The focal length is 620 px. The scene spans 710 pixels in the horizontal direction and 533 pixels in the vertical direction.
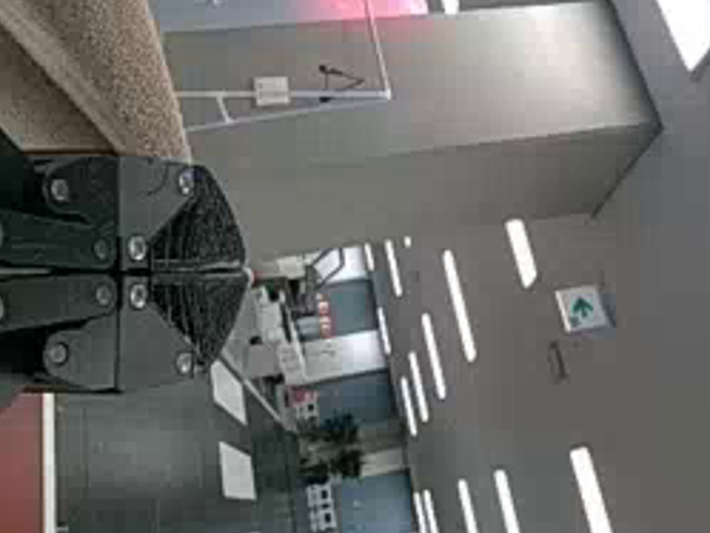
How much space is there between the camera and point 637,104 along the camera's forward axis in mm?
2412

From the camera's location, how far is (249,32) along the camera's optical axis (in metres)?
2.530

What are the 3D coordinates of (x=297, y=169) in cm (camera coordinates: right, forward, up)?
(-19.8, 233.1, 35.5)

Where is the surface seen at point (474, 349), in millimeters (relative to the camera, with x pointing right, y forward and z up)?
(1252, 6330, -859)

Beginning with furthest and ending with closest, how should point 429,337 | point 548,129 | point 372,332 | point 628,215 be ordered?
point 372,332 → point 429,337 → point 628,215 → point 548,129

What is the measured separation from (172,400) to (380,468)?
10.376 m

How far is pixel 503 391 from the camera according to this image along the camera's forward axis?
5486mm

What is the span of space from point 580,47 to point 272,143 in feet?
4.395

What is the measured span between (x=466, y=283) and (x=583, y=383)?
8.939ft

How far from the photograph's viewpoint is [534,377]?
454.9 cm

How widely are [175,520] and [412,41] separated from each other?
12.166 feet

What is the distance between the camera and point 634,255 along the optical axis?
279.0 cm

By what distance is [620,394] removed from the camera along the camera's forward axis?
10.329ft

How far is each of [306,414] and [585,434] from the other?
11085 millimetres

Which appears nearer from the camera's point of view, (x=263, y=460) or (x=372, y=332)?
(x=263, y=460)

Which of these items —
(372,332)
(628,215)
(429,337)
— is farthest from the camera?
(372,332)

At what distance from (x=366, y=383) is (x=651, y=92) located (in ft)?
43.016

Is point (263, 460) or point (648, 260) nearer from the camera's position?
point (648, 260)

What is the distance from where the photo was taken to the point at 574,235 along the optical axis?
3.445 meters

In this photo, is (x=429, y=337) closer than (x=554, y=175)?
No

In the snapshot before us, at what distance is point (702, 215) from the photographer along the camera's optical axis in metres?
2.209

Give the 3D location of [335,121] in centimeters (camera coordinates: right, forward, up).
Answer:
(-6.6, 237.7, 54.9)

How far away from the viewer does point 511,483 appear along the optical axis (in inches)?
222.04
